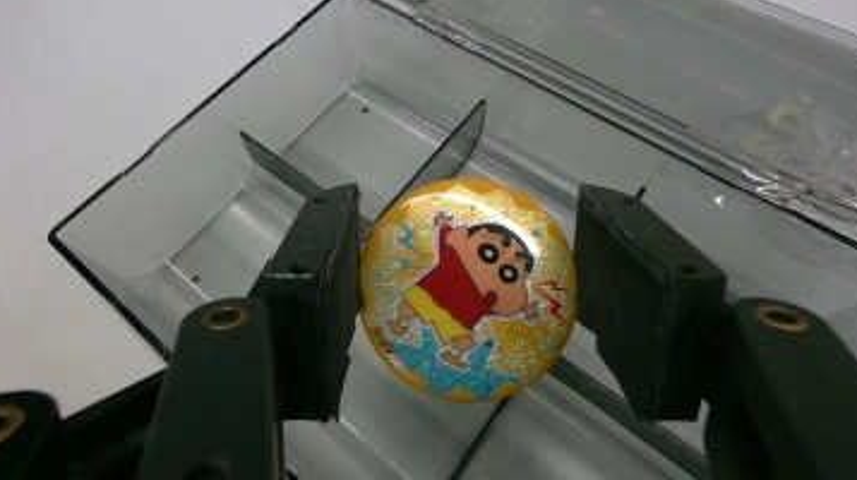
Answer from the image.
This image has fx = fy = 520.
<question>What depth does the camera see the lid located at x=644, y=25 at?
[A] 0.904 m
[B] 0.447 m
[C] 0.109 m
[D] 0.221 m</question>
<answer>D</answer>
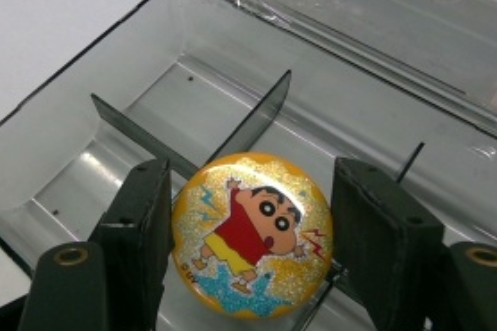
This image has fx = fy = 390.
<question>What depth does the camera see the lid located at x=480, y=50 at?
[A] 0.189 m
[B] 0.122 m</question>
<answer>A</answer>
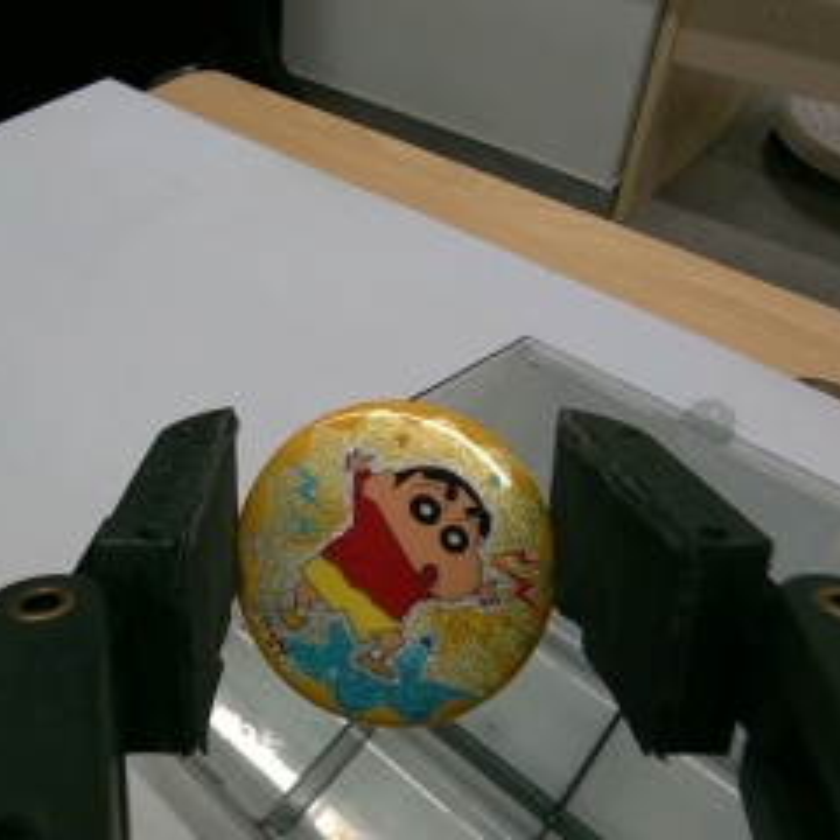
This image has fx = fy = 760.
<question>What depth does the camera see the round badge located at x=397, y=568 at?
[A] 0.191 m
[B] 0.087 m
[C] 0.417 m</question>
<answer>B</answer>
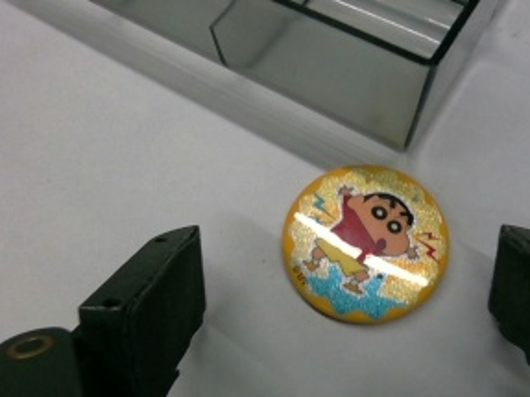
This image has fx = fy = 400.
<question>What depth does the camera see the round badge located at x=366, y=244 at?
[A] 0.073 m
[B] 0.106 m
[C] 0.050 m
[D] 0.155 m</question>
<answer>B</answer>
